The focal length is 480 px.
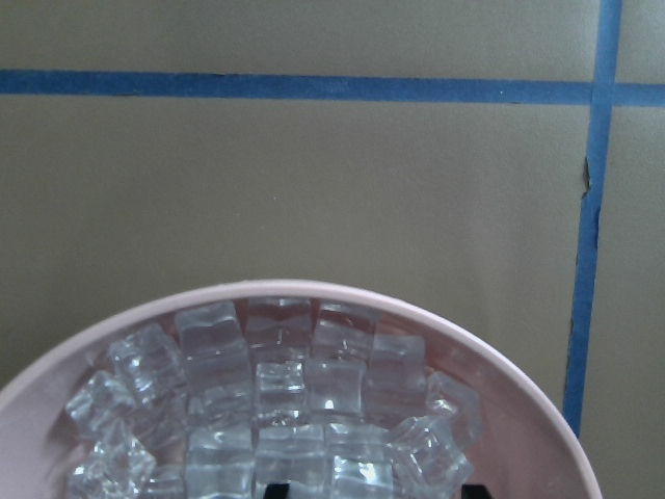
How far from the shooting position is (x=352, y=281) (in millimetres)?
224

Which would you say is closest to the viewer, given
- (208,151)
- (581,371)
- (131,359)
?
(131,359)

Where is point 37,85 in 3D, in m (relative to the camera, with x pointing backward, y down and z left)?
(-0.201, -0.068, 0.124)

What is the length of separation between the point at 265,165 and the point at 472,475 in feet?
0.519

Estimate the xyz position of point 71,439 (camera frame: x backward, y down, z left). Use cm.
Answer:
(-17.5, 7.0, 9.6)

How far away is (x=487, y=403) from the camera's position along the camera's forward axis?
0.181m

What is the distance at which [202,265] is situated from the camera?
0.716 feet

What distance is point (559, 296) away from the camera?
0.762ft

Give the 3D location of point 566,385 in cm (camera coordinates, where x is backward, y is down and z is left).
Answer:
(-24.0, 6.9, -11.6)

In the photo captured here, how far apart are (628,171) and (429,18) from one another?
0.383 feet

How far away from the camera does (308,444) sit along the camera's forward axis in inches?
6.85

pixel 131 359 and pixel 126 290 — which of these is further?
pixel 126 290

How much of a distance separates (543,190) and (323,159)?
103 mm

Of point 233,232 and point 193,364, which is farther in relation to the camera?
point 233,232

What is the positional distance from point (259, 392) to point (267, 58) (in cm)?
13.7

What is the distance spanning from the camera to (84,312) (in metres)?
0.218

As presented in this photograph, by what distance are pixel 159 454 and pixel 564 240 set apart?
199mm

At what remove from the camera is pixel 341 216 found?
0.718ft

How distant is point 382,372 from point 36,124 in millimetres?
177

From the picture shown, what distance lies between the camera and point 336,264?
222 millimetres

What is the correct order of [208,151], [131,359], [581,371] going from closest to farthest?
[131,359]
[208,151]
[581,371]

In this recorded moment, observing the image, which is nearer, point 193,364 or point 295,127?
point 193,364

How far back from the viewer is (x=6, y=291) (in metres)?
0.214
